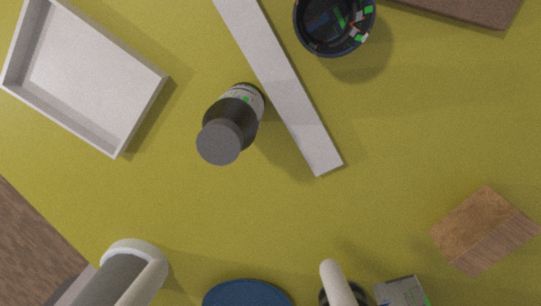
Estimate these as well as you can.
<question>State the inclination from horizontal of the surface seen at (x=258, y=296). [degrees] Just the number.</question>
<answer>0</answer>
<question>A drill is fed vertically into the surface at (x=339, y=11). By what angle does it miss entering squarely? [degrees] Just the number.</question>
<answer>0</answer>
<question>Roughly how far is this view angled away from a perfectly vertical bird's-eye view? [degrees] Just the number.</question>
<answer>24</answer>
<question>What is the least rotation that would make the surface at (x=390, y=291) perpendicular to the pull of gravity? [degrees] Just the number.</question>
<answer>90</answer>
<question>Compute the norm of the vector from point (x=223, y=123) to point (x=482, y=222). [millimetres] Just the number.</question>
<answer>289</answer>
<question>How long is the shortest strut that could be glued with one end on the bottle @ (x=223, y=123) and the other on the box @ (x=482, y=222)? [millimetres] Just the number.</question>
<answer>251</answer>
